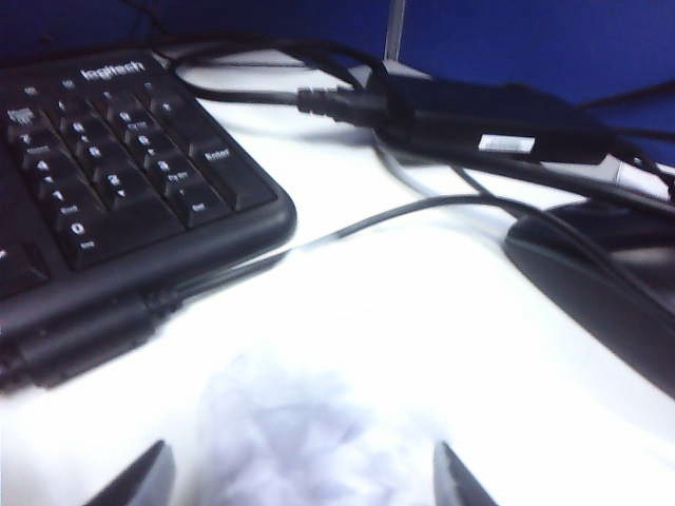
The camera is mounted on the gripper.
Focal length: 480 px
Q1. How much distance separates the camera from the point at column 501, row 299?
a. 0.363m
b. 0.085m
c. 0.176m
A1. c

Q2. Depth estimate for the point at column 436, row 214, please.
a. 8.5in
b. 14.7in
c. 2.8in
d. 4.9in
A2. a

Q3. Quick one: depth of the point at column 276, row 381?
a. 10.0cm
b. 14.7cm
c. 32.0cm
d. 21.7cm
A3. b

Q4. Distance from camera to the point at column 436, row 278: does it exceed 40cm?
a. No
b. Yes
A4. a

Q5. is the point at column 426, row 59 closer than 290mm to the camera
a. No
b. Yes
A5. a

